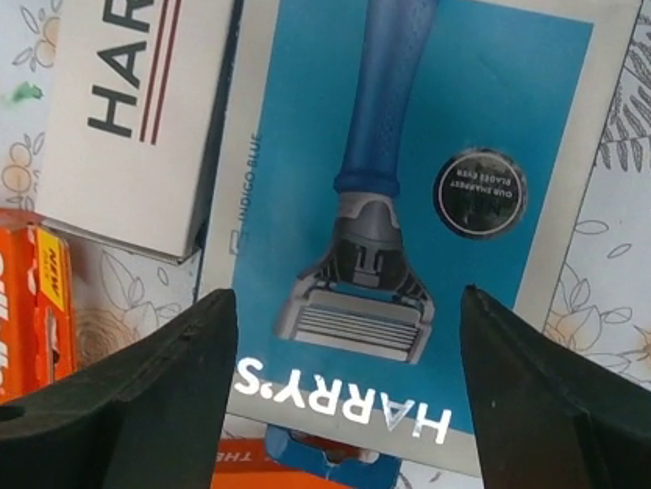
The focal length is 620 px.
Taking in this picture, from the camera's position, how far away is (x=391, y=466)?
21.7 centimetres

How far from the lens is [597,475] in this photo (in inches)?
2.55

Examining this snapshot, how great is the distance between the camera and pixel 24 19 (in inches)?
9.19

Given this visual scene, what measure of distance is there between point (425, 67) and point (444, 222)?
0.153ft

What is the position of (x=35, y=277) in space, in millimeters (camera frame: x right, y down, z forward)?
(-111, 12, 240)

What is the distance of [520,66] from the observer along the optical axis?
17.2cm

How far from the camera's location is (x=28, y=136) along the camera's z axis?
0.803ft

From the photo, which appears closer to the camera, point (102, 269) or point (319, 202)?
point (319, 202)

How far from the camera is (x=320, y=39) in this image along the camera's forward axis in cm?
18.0

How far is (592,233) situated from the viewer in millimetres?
212

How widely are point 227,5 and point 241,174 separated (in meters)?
0.051

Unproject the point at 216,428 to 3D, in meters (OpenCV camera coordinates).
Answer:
(-0.022, 0.037, 0.126)

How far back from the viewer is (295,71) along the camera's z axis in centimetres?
18.3

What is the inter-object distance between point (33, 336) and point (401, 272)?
0.147 metres

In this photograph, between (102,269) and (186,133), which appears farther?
(102,269)

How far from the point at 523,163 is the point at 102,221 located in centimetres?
13.7

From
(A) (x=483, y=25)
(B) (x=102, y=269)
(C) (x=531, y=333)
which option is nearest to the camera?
(C) (x=531, y=333)

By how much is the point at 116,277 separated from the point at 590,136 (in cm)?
18.5

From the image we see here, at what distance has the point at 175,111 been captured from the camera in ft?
0.638

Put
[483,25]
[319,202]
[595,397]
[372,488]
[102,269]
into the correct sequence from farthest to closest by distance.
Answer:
[102,269] > [372,488] > [319,202] > [483,25] > [595,397]

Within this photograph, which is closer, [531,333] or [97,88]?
[531,333]

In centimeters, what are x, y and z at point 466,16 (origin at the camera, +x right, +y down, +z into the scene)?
(4.0, -6.5, 17.1)
